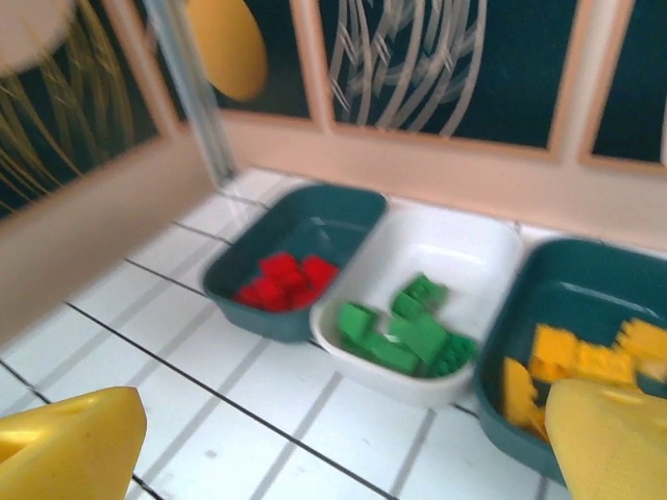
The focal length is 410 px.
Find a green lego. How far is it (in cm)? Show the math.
Pixel: (357, 320)
Edges: (347, 337), (363, 305)
Size in the image = √((363 - 347)² + (337 - 305)²) = 36 px
Physical size ≈ 3.7 cm
Depth = focal length · physical size / size in the image = 410 · 3.7 / 36 = 42.1 cm
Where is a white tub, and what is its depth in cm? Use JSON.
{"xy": [466, 252], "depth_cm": 51.2}
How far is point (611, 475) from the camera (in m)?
0.07
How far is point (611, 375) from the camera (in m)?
0.36
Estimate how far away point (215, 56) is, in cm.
68.4
